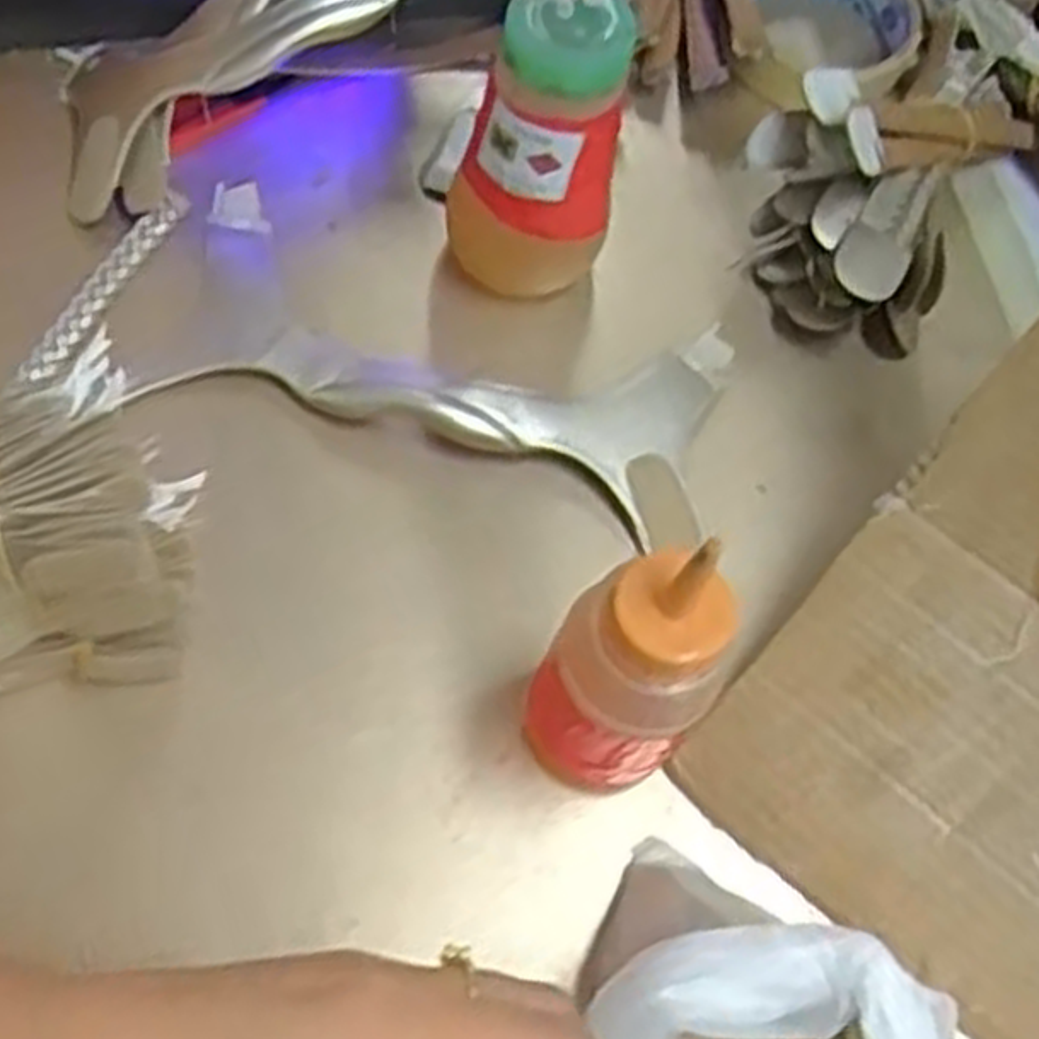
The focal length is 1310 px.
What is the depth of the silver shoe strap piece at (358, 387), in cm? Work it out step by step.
Edge pixels: (139, 376), (695, 543)
Physical span ≈ 23.2 cm
Apparent span = √((695 − 139)² + (543 − 376)²) = 581 px
Depth = focal length × physical span ÷ apparent span = 1310 × 23.2 ÷ 581 = 52.3 cm
